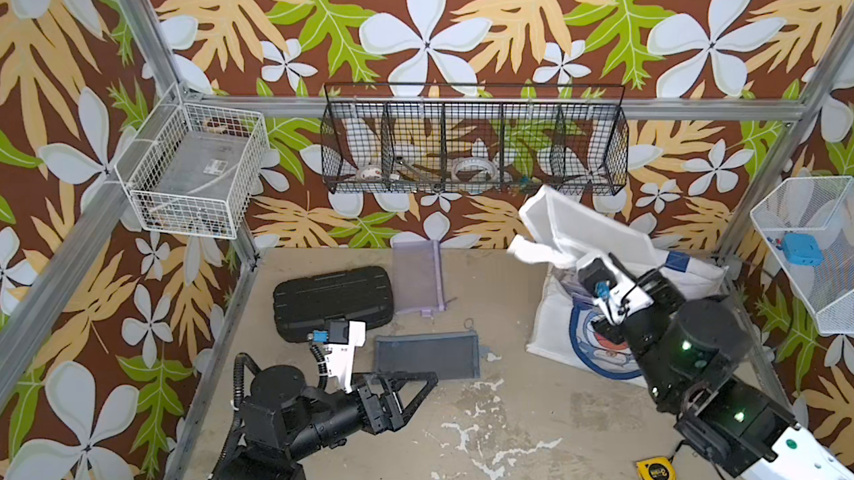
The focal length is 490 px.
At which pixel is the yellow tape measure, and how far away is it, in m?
(655, 473), 0.865 m
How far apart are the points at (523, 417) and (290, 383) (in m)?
0.54
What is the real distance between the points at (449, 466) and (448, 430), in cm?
6.8
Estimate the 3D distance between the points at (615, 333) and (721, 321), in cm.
15.2
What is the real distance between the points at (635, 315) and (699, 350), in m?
0.12
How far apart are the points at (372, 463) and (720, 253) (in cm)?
98.6
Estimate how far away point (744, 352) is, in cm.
45.0
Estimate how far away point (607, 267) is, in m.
0.54
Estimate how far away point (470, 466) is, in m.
0.90
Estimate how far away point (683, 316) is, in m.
0.47
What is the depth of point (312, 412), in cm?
58.6
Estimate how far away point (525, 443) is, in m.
0.93
